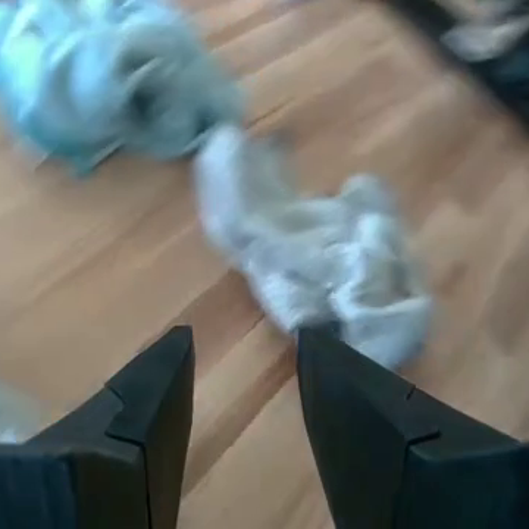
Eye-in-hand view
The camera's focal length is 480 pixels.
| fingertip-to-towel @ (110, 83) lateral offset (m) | left 0.077 |
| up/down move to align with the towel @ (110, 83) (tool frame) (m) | up 0.064 |
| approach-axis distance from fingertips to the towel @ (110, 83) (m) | 0.250 |
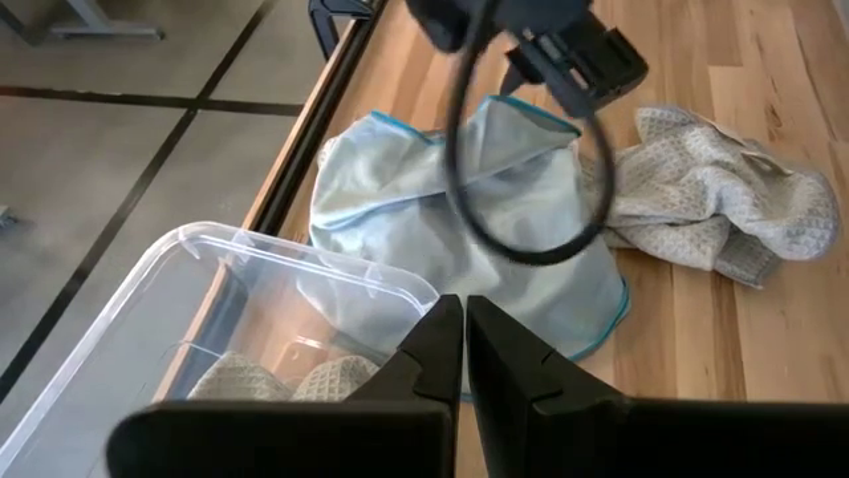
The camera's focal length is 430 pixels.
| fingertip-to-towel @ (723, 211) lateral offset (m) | right 0.208 |
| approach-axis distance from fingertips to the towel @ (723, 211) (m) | 0.208 |
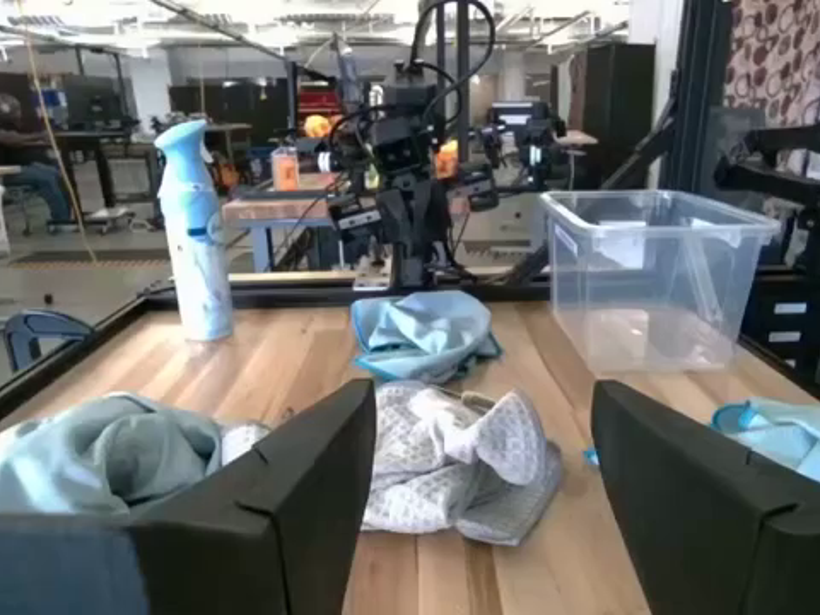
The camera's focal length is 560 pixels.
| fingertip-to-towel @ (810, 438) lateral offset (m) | right 0.216 |
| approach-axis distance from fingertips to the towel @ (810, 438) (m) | 0.195 |
